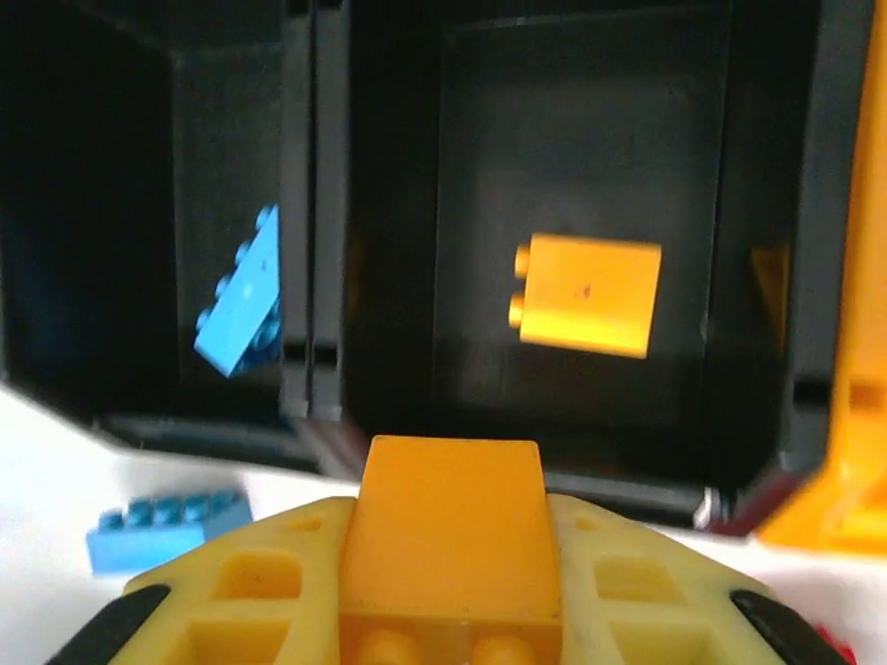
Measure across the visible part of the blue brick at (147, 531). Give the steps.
Real size ≈ 6.8 cm
Edges: (90, 555), (241, 494)
Size in the image = sqrt((241 - 90)^2 + (555 - 494)^2) = 163 px
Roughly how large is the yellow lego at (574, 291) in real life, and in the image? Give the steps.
Real size ≈ 3.8 cm
Edges: (526, 285), (654, 302)
Size in the image = sqrt((654 - 526)^2 + (302 - 285)^2) = 129 px
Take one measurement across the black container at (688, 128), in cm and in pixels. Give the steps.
Real size ≈ 11.9 cm
Edges: (309, 223), (840, 268)
Size in the image = sqrt((840 - 309)^2 + (268 - 223)^2) = 533 px
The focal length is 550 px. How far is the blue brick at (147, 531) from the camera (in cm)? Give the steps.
Distance = focal length * real size / size in the image = 550 * 6.8 / 163 = 22.9 cm
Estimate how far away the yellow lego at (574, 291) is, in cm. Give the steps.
Distance = focal length * real size / size in the image = 550 * 3.8 / 129 = 16.2 cm
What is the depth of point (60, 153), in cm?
19.1
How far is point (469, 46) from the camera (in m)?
0.196
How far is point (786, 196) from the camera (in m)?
0.117
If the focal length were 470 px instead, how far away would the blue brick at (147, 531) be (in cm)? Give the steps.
Distance = focal length * real size / size in the image = 470 * 6.8 / 163 = 19.6 cm
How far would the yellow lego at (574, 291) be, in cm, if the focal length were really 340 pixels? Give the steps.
Distance = focal length * real size / size in the image = 340 * 3.8 / 129 = 10.0 cm
